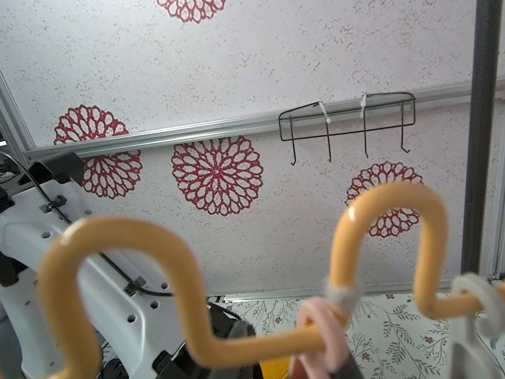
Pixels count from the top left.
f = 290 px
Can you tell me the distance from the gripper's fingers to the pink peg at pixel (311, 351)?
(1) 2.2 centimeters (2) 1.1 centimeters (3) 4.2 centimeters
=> (1)
